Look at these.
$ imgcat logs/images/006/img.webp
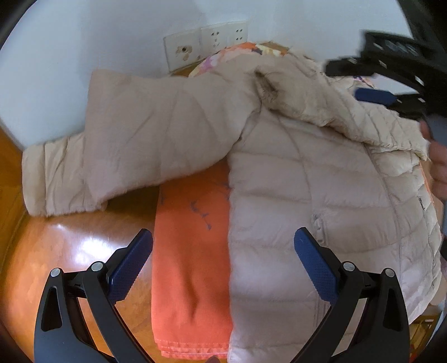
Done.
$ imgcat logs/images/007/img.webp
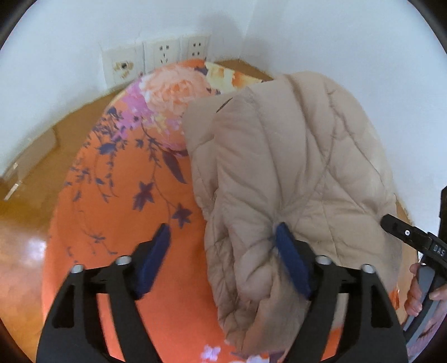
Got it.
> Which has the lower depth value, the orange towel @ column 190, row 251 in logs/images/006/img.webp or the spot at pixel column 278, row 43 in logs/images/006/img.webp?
In the depth comparison of the orange towel @ column 190, row 251 in logs/images/006/img.webp and the spot at pixel column 278, row 43 in logs/images/006/img.webp, the closer one is the orange towel @ column 190, row 251 in logs/images/006/img.webp.
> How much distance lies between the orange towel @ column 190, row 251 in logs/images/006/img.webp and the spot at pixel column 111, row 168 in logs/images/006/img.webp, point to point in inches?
The 3D distance between the orange towel @ column 190, row 251 in logs/images/006/img.webp and the spot at pixel column 111, row 168 in logs/images/006/img.webp comes to 3.7 in.
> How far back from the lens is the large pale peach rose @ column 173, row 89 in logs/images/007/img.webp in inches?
The camera sees the large pale peach rose @ column 173, row 89 in logs/images/007/img.webp at a depth of 10.1 in.
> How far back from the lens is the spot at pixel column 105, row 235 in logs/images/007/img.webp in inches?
The spot at pixel column 105, row 235 in logs/images/007/img.webp lies at roughly 5.7 in from the camera.
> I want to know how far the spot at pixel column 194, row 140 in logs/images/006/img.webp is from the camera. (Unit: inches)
In camera coordinates, the spot at pixel column 194, row 140 in logs/images/006/img.webp has a depth of 5.5 in.
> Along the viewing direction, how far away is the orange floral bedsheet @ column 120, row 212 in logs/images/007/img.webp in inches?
Relative to the camera, the orange floral bedsheet @ column 120, row 212 in logs/images/007/img.webp sits at a depth of 6.4 in.
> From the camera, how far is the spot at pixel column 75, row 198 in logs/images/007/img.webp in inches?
The spot at pixel column 75, row 198 in logs/images/007/img.webp has a depth from the camera of 6.0 in.
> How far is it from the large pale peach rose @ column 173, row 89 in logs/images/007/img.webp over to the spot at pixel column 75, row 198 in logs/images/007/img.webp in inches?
Measured point to point, the large pale peach rose @ column 173, row 89 in logs/images/007/img.webp and the spot at pixel column 75, row 198 in logs/images/007/img.webp are 8.9 in apart.
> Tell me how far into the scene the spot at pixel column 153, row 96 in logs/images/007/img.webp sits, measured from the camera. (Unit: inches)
In camera coordinates, the spot at pixel column 153, row 96 in logs/images/007/img.webp has a depth of 9.6 in.
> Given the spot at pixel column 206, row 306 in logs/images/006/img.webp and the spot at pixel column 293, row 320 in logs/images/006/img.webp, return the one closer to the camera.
Of the spot at pixel column 206, row 306 in logs/images/006/img.webp and the spot at pixel column 293, row 320 in logs/images/006/img.webp, the lower depth value goes to the spot at pixel column 293, row 320 in logs/images/006/img.webp.
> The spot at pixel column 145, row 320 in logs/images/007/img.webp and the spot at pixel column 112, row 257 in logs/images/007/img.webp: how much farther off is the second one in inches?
Depth-wise, the spot at pixel column 112, row 257 in logs/images/007/img.webp exceeds the spot at pixel column 145, row 320 in logs/images/007/img.webp by 0.9 in.
